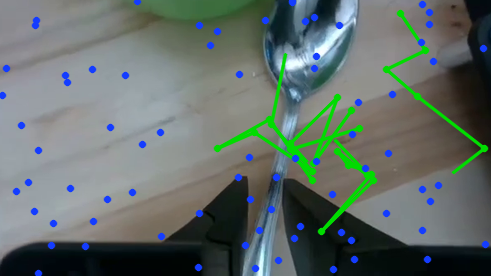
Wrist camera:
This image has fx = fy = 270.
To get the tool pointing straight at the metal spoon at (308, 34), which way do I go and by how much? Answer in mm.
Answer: right: 18, then up: 59
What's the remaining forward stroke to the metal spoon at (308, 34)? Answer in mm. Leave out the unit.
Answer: 27
